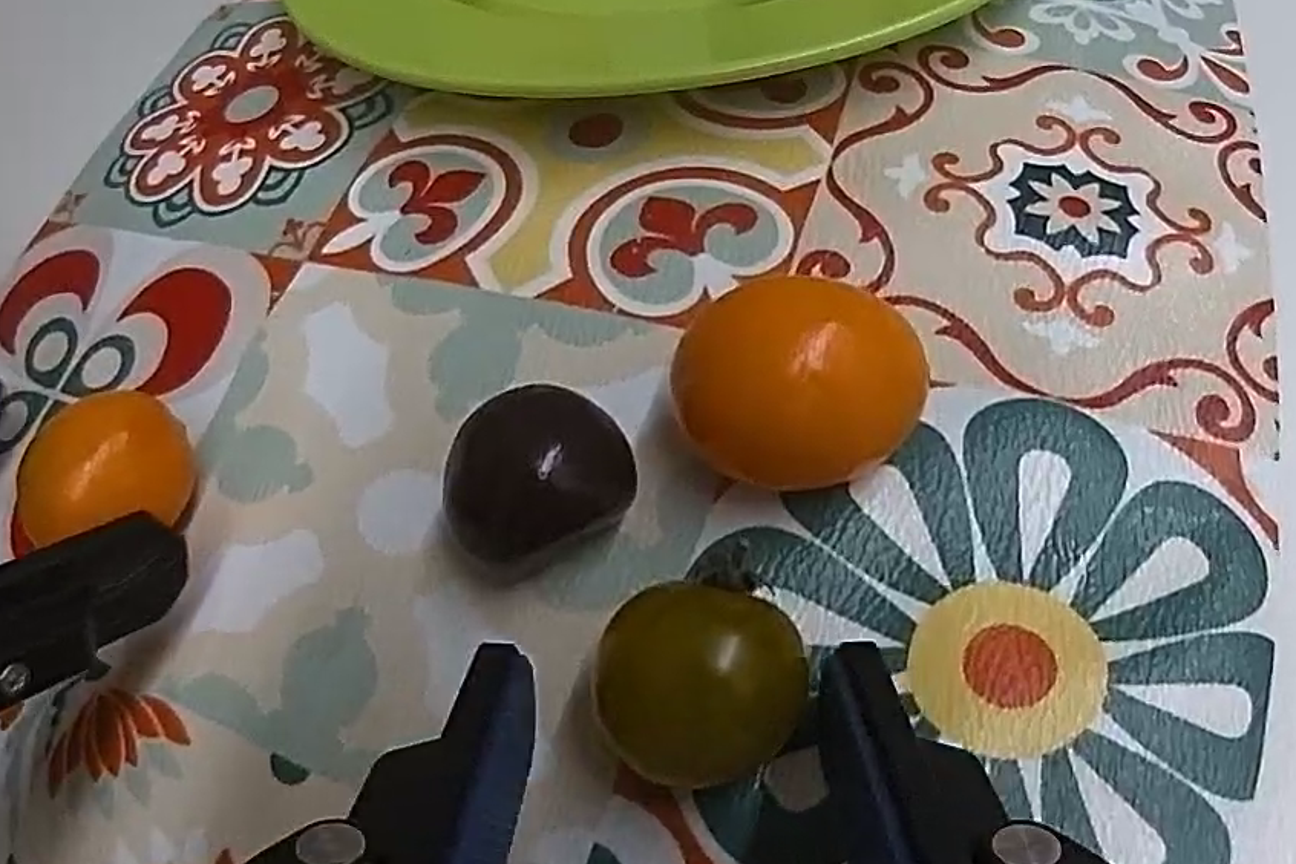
Seen from the camera, which is farther off, the small round green-brown tomato at <702, 685> or the flat round lime-green plate at <602, 34>?
Answer: the flat round lime-green plate
Which is more close to camera, the patterned tile-print cloth at <1062, 187> or the larger orange tomato-like fruit at <797, 382>?
Answer: the larger orange tomato-like fruit
Check whether the small round green-brown tomato at <702, 685> measures more than 0.07 metres from side to side. (yes/no)
Answer: no
How wide does the dark purple round fruit at <536, 481> measure?
Answer: ~0.028 metres
